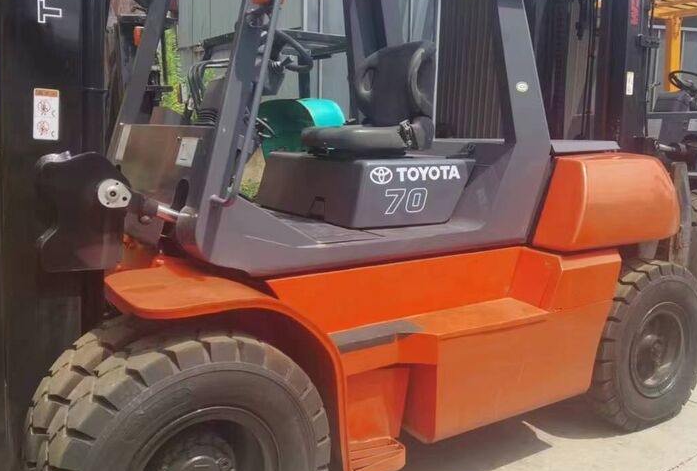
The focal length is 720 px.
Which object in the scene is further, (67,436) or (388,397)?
(388,397)

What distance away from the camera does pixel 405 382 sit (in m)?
3.15

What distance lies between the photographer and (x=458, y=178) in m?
3.46

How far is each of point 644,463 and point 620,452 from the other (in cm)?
15

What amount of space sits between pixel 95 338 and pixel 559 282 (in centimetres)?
211

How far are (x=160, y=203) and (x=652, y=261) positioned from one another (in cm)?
275

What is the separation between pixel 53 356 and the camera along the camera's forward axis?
2.70 metres

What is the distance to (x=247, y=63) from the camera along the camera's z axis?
9.08 feet

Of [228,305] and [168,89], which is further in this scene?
[168,89]

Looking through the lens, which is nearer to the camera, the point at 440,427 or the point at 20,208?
the point at 20,208

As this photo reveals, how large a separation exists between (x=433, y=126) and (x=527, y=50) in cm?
59

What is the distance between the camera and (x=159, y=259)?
303 cm

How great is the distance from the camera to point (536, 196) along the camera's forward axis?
3.61 metres

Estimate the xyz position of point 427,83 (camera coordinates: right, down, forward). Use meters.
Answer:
(0.39, -0.74, 3.47)

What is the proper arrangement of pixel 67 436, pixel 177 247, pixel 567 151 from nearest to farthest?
pixel 67 436 < pixel 177 247 < pixel 567 151

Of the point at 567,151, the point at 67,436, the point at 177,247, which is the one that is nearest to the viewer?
the point at 67,436

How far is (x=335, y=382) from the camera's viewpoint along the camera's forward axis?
2.83 m

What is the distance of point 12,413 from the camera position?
2695 mm

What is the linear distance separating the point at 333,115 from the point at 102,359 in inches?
106

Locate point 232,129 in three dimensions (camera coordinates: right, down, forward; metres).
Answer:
(-0.44, -0.41, 2.75)

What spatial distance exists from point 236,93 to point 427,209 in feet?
3.60

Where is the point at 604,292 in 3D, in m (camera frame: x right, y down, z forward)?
(1.33, 0.29, 3.70)

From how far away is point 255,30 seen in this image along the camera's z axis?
2760 millimetres
